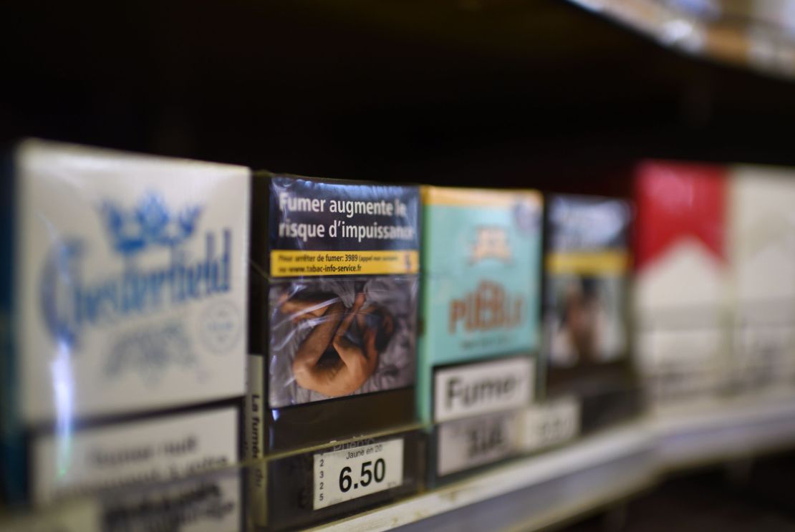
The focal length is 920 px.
Prompt: Figure out the length of the cigarette pack at (477, 323). (Unit: centimetres) Number only.
Response: 8.8

